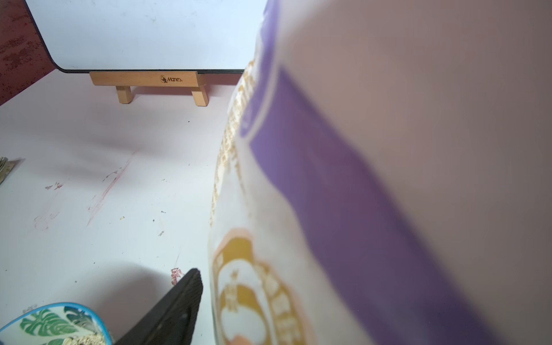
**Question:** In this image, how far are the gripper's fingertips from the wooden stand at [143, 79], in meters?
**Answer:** 0.341 m.

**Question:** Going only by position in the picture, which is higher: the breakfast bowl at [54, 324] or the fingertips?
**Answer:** The fingertips.

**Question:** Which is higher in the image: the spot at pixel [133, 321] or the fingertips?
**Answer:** The fingertips.

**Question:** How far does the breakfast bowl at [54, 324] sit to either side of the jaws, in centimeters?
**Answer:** 16.1 cm left.

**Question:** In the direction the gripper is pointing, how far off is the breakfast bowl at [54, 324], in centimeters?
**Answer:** 1.5 cm.

